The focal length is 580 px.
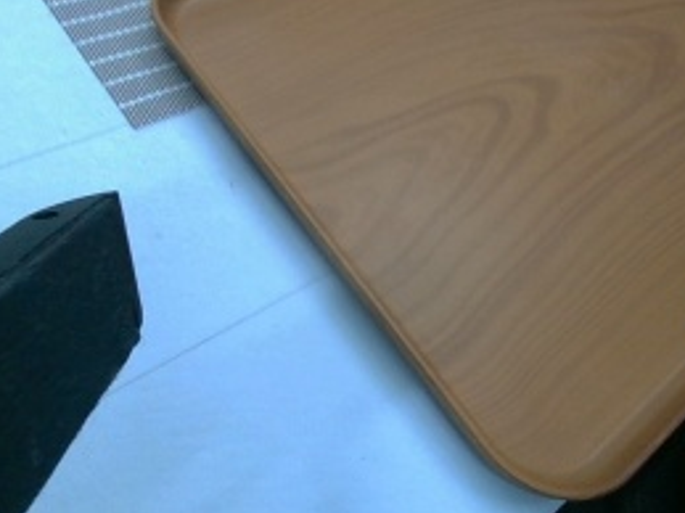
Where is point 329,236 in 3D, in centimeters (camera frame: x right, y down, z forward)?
(-0.4, -0.7, 20.9)

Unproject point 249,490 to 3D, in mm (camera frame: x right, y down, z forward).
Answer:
(-26, 67, 164)

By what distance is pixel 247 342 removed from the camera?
0.19 metres

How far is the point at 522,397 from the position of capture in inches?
7.46

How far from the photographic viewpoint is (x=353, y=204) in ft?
0.72

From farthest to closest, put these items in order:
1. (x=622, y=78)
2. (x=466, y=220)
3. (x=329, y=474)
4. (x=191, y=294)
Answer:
(x=622, y=78)
(x=466, y=220)
(x=191, y=294)
(x=329, y=474)

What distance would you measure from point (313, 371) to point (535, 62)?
0.633 feet

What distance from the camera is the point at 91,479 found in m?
0.16

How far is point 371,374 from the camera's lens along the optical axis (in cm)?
18.9

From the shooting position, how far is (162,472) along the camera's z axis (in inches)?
6.41

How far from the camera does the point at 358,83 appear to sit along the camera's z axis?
25.1 centimetres

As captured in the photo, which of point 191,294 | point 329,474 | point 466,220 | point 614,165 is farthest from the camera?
point 614,165

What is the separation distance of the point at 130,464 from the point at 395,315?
92 millimetres

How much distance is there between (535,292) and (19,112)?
0.660ft

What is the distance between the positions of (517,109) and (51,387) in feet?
0.77

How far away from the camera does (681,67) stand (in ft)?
0.98

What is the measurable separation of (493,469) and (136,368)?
0.378 feet

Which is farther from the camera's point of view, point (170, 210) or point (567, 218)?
point (567, 218)

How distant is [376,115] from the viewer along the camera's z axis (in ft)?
0.80

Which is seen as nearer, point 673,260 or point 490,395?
point 490,395

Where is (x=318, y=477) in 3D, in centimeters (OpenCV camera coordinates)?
(-0.7, 6.5, 16.9)

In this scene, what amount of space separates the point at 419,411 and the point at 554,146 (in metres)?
0.14

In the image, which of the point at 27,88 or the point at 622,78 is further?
the point at 622,78
